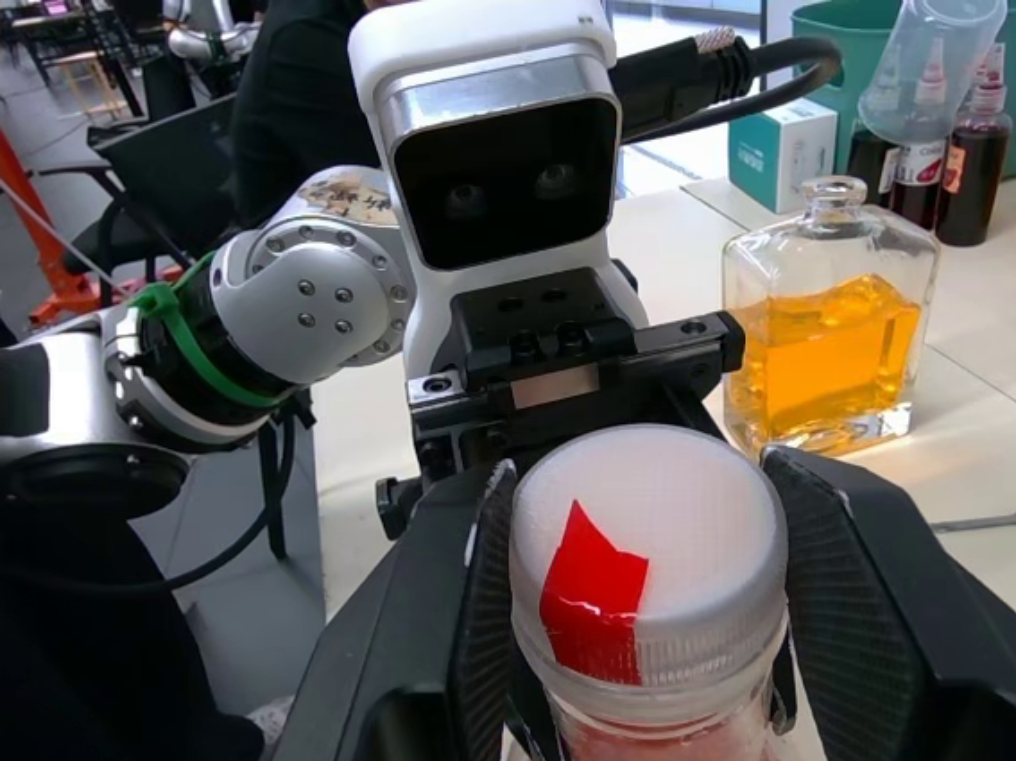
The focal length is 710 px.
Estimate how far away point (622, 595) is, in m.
0.081
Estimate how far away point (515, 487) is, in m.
0.099
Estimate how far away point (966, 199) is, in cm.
52.5
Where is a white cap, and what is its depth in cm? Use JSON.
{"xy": [651, 541], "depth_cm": 8.6}
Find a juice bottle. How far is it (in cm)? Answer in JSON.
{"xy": [647, 582], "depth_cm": 8.2}
